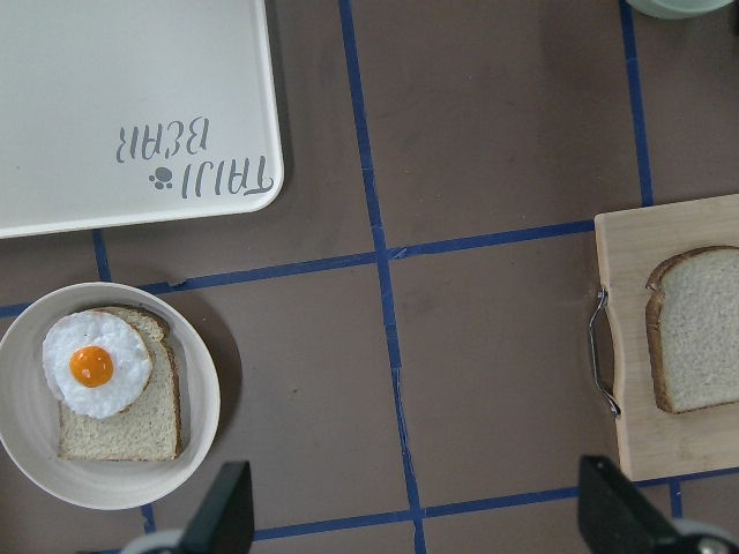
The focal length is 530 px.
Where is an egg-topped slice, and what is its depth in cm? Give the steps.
Pixel: (96, 354)
Opposite edges: (51, 328), (137, 396)
Size in the image = √((137 − 51)² + (396 − 328)²) = 110 px
Actual size ≈ 9.2 cm
Depth = focal length × actual size ÷ size in the image = 530 × 9.2 ÷ 110 = 44.3 cm
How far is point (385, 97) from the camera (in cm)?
45.7
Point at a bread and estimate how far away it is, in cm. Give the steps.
Pixel: (694, 285)
Opposite edges: (692, 251), (692, 410)
Size in the image = 410 − 251 = 159 px
Actual size ≈ 13.6 cm
Depth = focal length × actual size ÷ size in the image = 530 × 13.6 ÷ 159 = 45.3 cm
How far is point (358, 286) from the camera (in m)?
0.470
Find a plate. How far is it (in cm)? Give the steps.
Pixel: (101, 485)
Opposite edges: (110, 283), (110, 509)
Size in the image = 509 − 283 = 226 px
Actual size ≈ 19.9 cm
Depth = focal length × actual size ÷ size in the image = 530 × 19.9 ÷ 226 = 46.7 cm
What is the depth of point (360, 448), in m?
0.482
